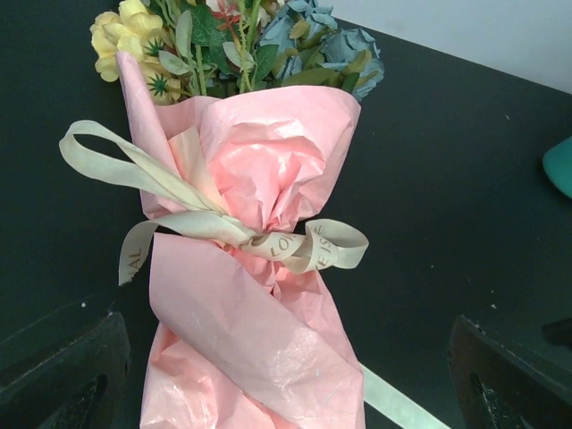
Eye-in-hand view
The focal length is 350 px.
Sideways, where's the cream ribbon at [203, 218] compared to the fingertips?

left 5.9 cm

How far forward, along the gripper's axis, is the stem at [199, 49] from the tips of the jaws?

27.6 cm

The stem at [199, 49], left of the hand or right of it?

left

End effector frame, image vertical: up or down toward the stem at [199, 49]?

up

How far ahead of the fingertips, in the direction they point, is the cream ribbon at [203, 218]?

14.0 cm

